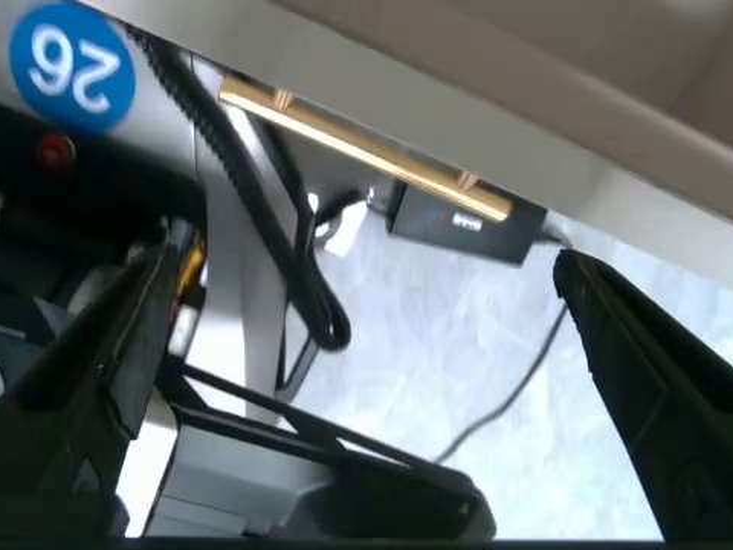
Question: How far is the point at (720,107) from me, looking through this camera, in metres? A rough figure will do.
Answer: approximately 0.25 m

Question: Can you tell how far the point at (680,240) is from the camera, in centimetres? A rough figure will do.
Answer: approximately 15 cm

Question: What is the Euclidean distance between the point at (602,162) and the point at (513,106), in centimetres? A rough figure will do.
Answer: approximately 3 cm

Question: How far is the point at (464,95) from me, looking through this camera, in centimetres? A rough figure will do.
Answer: approximately 13 cm

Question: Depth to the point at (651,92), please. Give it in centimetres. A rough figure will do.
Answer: approximately 29 cm

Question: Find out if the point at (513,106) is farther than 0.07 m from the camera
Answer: yes

